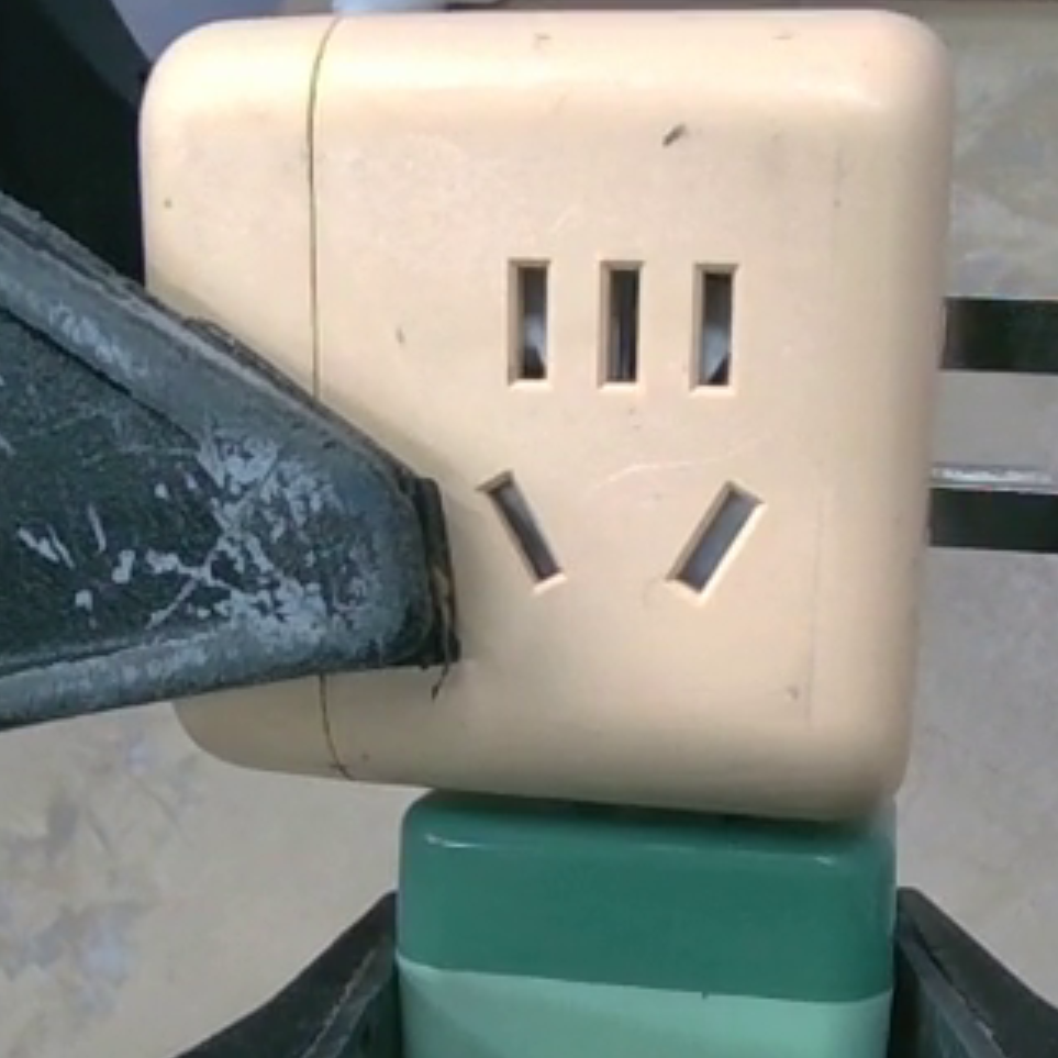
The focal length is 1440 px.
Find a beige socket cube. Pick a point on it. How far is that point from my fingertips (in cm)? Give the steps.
Where the fingertips would meet: pixel (657, 942), depth ≈ 14.8 cm
Beige socket cube: pixel (565, 232), depth ≈ 9.5 cm
Ahead = object depth - fingertip depth = 9.5 - 14.8 = -5.3 cm
Right of the fingertips ≈ -0.5 cm
Down from the fingertips ≈ -5.6 cm
Distance = √(ahead² + right² + down²) = √((-5.3)² + (-0.5)² + (-5.6)²) = 7.7 cm
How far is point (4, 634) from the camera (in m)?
0.10
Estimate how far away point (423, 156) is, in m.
0.10
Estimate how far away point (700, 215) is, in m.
0.09
